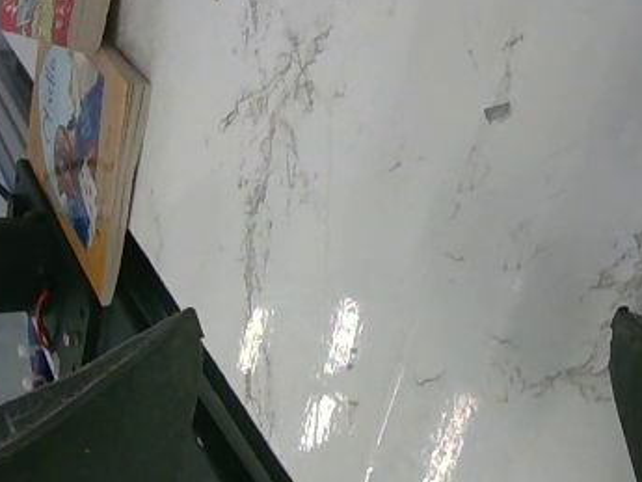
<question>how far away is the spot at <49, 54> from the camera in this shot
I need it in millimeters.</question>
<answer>Around 502 mm.</answer>
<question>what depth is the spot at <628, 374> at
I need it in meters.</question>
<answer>Looks like 0.133 m.</answer>
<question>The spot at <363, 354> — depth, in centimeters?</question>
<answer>It's about 22.6 cm away.</answer>
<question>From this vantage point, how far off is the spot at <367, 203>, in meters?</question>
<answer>About 0.223 m.</answer>
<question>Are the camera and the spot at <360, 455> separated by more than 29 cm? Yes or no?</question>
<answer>no</answer>
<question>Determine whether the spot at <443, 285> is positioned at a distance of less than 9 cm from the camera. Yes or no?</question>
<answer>no</answer>
